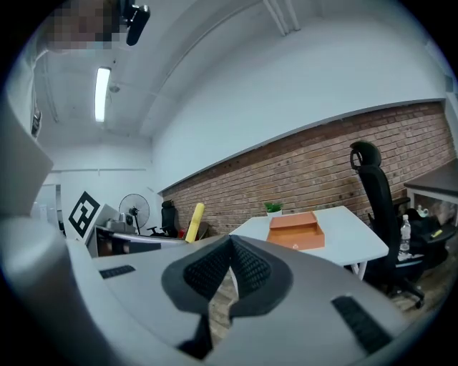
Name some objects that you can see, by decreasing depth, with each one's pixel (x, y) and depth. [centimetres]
1. black office chair: [168, 211]; 222.4 cm
2. black standing fan: [134, 204]; 199.9 cm
3. green potted plant: [273, 209]; 70.7 cm
4. orange box: [301, 231]; 46.9 cm
5. yellow cylinder: [192, 230]; 14.8 cm

